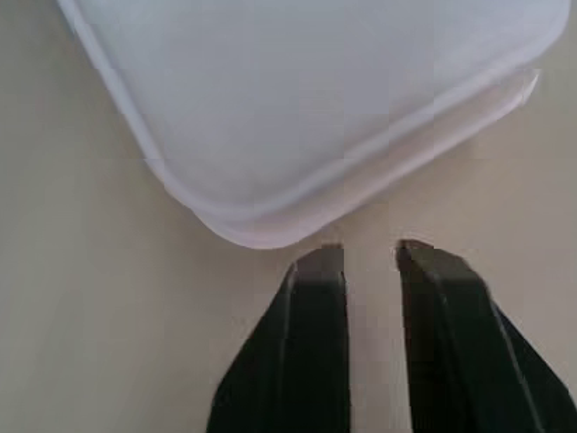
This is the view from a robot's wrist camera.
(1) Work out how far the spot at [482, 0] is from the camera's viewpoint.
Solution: 10.6 centimetres
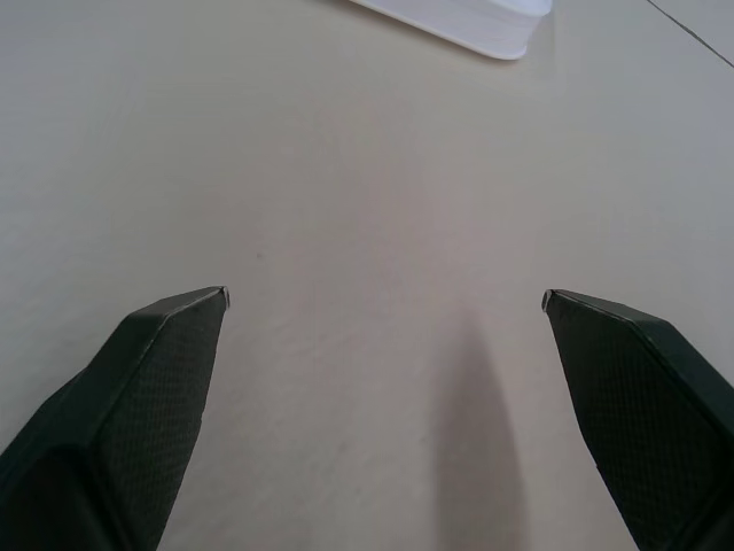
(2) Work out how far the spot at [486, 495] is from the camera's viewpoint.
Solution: 10.1 centimetres
